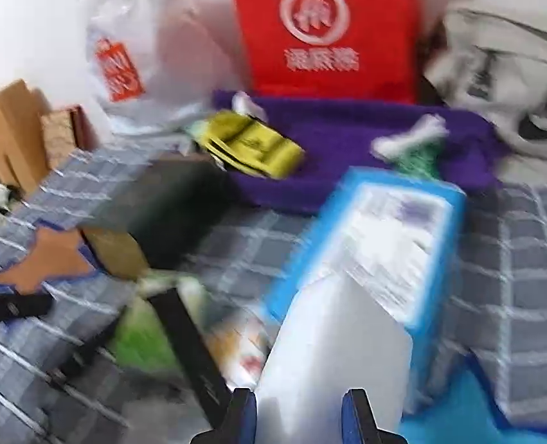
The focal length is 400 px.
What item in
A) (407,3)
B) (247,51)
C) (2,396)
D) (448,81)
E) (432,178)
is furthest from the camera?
(247,51)

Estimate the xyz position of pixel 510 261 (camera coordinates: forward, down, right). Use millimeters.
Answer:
(277, 25, 189)

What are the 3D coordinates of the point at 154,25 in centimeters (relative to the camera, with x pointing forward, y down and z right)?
(46.8, -26.8, -15.8)

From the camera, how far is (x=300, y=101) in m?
0.527

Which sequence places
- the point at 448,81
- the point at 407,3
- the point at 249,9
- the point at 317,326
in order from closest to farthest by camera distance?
the point at 317,326 < the point at 407,3 < the point at 448,81 < the point at 249,9

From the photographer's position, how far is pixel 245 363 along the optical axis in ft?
0.743

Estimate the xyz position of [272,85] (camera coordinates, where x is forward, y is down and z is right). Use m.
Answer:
(0.550, -0.199, -0.003)

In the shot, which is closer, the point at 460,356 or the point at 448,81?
the point at 460,356

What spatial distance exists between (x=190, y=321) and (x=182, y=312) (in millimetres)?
11

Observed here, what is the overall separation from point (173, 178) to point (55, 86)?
0.793 m

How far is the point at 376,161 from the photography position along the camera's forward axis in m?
0.421

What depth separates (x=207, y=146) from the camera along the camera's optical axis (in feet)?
1.370

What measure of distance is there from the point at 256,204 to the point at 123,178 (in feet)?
0.754

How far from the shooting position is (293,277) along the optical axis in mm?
227

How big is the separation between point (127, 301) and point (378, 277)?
21.5 cm

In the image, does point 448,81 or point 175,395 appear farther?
point 448,81

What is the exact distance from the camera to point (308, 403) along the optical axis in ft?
0.355

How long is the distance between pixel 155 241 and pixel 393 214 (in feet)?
0.603

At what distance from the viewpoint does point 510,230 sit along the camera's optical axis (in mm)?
305

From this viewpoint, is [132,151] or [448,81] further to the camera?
[132,151]

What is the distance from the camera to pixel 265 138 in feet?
1.448

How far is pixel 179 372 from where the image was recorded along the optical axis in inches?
9.10

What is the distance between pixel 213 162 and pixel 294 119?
0.204 meters
